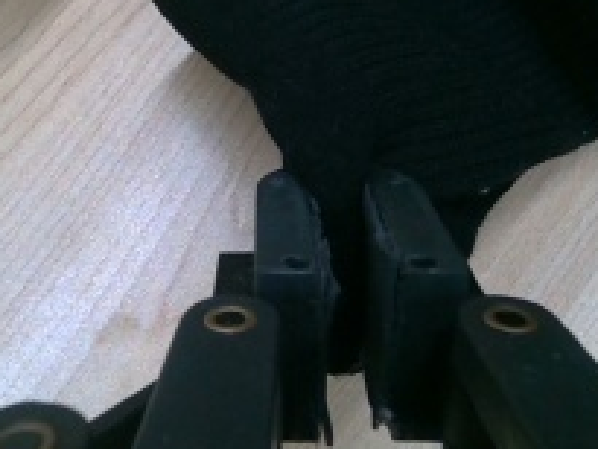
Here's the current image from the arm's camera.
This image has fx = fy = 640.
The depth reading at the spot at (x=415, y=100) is 11.8 centimetres.
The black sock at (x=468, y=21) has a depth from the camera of 13.7 centimetres.
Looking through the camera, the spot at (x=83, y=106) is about 15.5 centimetres away.
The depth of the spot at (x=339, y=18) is 11.2 centimetres.
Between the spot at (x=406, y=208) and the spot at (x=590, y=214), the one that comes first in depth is the spot at (x=406, y=208).
